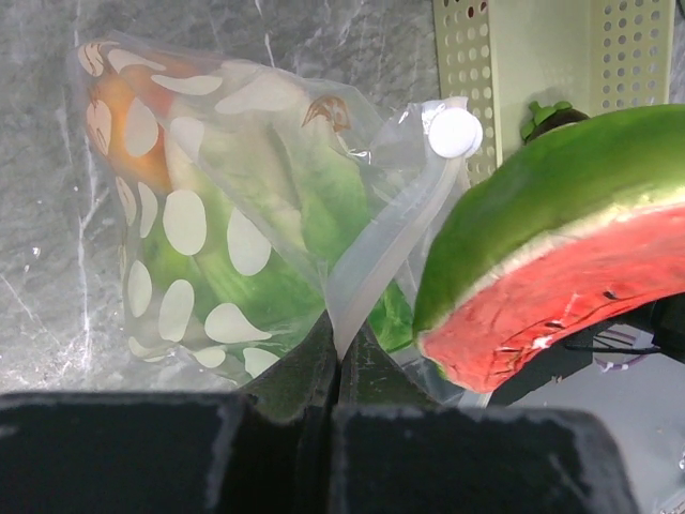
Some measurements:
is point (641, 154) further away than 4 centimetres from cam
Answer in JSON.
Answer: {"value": true}
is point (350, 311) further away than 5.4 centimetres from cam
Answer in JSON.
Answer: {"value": true}
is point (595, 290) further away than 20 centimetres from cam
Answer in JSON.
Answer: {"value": false}
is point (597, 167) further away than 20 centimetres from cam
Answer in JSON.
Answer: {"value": false}
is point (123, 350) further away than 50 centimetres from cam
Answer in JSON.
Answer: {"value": false}
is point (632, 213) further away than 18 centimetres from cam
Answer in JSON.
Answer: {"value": false}
